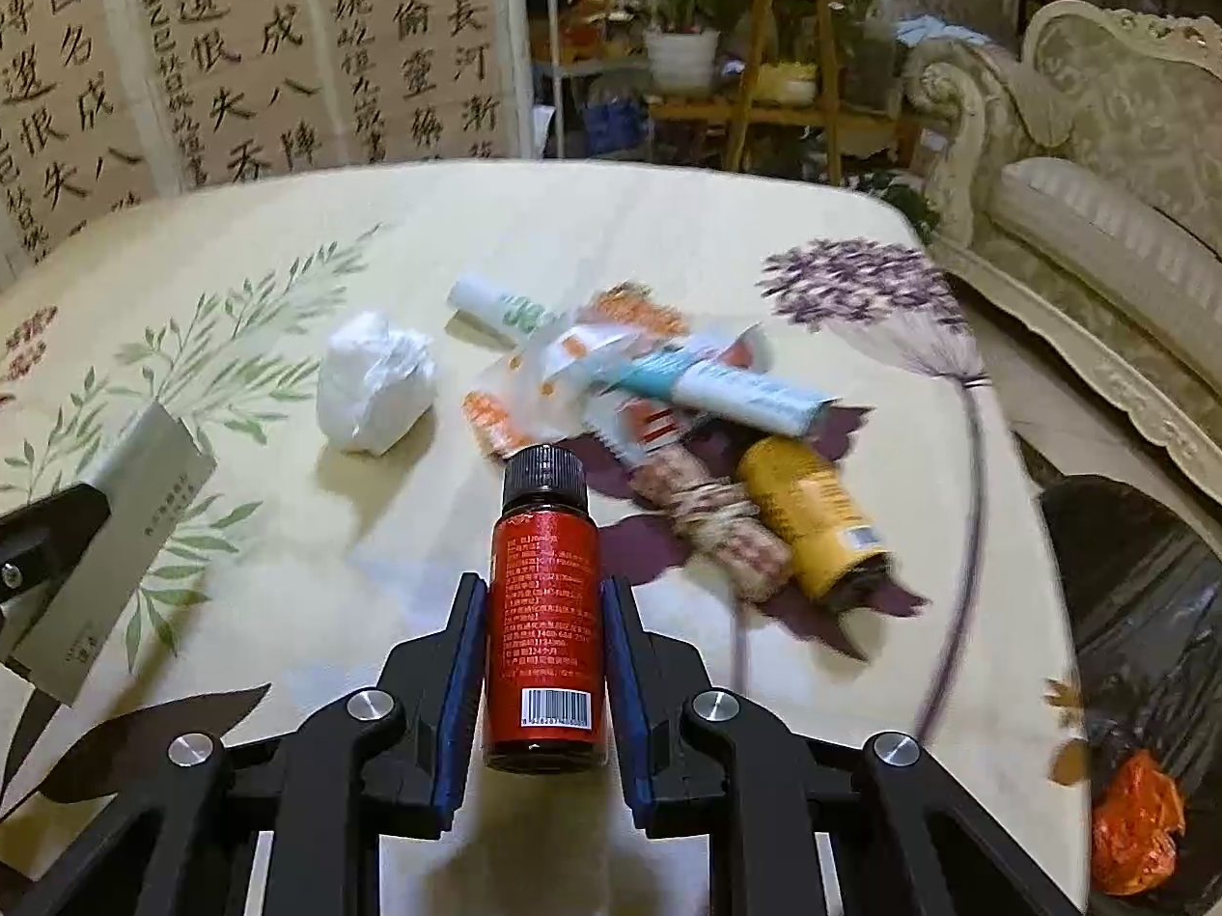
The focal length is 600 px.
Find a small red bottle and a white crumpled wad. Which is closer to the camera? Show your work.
Small red bottle: pixel (545, 626), depth: about 10.6 cm
White crumpled wad: pixel (376, 380), depth: about 18.6 cm
Comparison: 10.6 < 18.6
Closer: small red bottle
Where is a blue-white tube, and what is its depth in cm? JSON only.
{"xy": [738, 390], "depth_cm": 16.6}
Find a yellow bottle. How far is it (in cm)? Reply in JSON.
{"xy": [811, 515], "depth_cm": 14.4}
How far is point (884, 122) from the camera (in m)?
0.974
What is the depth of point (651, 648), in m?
0.095
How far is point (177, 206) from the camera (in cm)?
45.2
